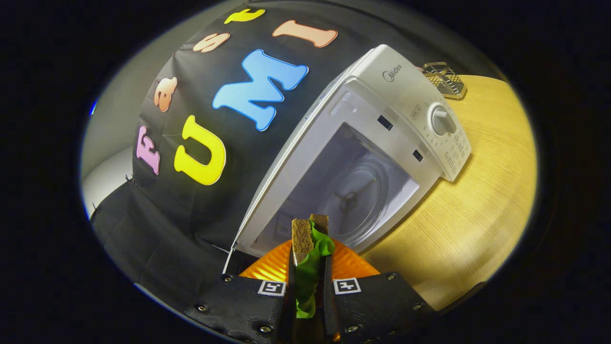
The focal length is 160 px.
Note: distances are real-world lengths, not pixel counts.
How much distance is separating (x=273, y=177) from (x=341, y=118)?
9.6 centimetres

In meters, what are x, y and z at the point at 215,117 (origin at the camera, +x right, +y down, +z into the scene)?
(-0.391, -0.289, 0.516)

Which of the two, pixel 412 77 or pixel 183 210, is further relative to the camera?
pixel 183 210

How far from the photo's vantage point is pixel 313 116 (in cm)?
13.4

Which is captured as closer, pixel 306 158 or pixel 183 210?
pixel 306 158

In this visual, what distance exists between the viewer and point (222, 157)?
23.08 inches

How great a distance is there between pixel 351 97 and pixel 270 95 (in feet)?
1.623

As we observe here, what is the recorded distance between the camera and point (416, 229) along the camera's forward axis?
203 millimetres

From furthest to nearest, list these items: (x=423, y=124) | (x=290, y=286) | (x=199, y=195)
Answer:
(x=199, y=195) > (x=423, y=124) > (x=290, y=286)

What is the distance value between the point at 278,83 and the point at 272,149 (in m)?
0.303

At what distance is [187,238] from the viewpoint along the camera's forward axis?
0.656 meters

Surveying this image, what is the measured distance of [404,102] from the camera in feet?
0.397

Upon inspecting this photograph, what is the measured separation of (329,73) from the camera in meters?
0.463

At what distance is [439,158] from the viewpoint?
161 mm

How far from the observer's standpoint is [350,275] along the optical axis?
76 millimetres

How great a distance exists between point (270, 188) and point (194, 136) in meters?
0.652

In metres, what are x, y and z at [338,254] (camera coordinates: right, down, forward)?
(0.021, 0.067, 0.104)

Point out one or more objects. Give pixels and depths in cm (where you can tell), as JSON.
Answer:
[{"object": "orange ribbed plate", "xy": [353, 265], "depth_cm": 8.8}, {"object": "glass turntable", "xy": [355, 198]}, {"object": "small wire basket", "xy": [445, 79]}, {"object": "sandwich", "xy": [308, 253], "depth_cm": 10.3}, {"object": "white microwave", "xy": [382, 95], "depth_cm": 12.1}]
